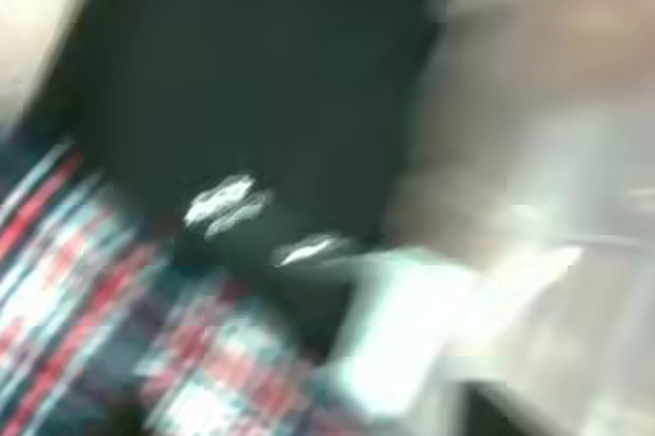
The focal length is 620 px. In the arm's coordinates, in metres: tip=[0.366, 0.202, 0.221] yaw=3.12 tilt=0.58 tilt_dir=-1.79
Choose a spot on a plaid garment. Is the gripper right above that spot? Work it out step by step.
Plaid garment: pixel (4, 313)
Spot straight below the gripper: (270, 314)
Gap right in the image ≈ -0.105 m
Gap up in the image ≈ 0.001 m
Image right, in the arm's axes = (cos(yaw), sin(yaw)) = (cos(3.12), sin(3.12)) = (-1.000, 0.022)
Image up, in the arm's axes = (-sin(yaw), cos(yaw)) = (-0.022, -1.000)
Move = gap right × image right + gap up × image up = -0.105 × (-1.000, 0.022) + 0.001 × (-0.022, -1.000) = (0.105, -0.003) m
Target = tip + move = (0.366, 0.202) + (0.105, -0.003) = (0.471, 0.199) m
Distance to move = √(0.105² + (-0.003)²) = 0.105 m
Lined up (within 0.02 m)? 0.105 ≥ 0.02, so no
